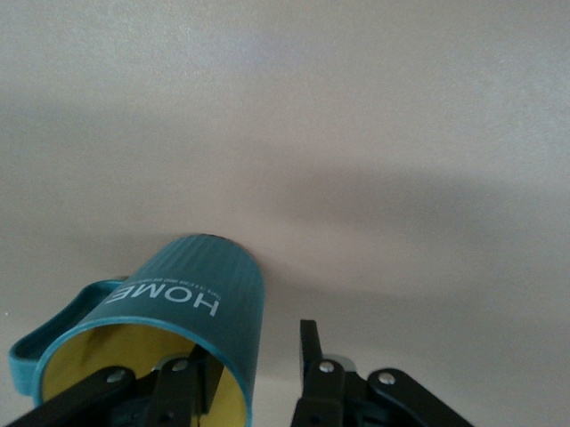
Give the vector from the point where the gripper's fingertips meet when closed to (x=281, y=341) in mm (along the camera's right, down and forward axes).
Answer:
(7, 25, 68)

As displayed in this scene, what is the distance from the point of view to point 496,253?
211 millimetres

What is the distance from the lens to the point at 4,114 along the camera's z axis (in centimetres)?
19.4

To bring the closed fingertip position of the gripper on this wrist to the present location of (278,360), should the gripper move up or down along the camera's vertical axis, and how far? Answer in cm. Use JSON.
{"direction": "down", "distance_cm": 4.1}

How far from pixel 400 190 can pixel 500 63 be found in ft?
0.275

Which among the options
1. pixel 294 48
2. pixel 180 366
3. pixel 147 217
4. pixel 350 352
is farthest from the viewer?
pixel 350 352

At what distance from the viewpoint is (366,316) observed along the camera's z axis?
22.5 cm

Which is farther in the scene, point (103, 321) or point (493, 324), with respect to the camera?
point (493, 324)

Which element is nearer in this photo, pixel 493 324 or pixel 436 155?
pixel 436 155

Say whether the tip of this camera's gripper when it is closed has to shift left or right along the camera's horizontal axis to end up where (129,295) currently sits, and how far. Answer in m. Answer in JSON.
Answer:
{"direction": "left", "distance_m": 0.052}

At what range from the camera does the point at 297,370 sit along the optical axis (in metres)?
0.238

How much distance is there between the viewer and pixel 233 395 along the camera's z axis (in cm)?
17.0

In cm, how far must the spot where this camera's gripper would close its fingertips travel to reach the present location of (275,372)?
9.0

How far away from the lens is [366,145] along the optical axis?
0.195 metres

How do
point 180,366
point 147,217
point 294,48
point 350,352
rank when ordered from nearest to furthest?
1. point 180,366
2. point 294,48
3. point 147,217
4. point 350,352

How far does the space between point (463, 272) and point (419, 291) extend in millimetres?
30

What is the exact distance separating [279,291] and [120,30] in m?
0.173

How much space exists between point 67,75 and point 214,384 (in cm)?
17.9

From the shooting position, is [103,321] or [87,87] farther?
[87,87]

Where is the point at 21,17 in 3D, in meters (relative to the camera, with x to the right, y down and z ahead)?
(-0.139, -0.104, 0.180)

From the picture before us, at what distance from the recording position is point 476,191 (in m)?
0.201

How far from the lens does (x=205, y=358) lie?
12.7 centimetres

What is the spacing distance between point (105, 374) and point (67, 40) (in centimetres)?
17.3

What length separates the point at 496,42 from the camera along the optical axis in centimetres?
17.8

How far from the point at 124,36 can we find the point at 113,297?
5.37 inches

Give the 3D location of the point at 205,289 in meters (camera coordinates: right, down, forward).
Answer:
(-0.036, 0.033, 0.150)

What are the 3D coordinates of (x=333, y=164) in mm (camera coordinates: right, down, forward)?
(27, -29, 198)
